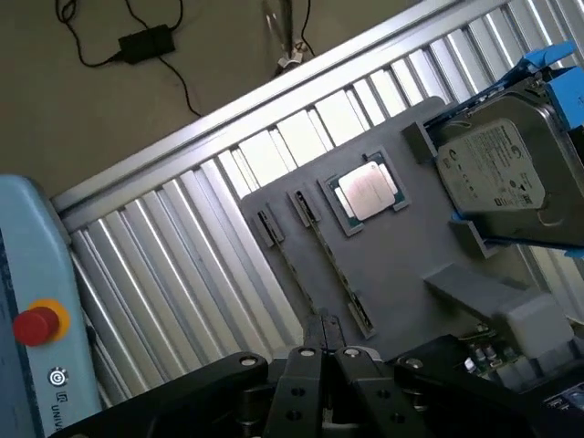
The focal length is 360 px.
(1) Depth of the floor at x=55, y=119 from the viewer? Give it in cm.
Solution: 116 centimetres
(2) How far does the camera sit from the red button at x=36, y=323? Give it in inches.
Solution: 11 inches
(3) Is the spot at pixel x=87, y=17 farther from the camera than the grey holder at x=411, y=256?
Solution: yes
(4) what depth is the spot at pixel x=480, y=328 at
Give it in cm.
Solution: 30 centimetres
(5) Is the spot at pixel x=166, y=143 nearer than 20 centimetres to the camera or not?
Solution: no
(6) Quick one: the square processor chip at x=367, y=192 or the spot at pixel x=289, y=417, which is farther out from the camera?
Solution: the square processor chip at x=367, y=192
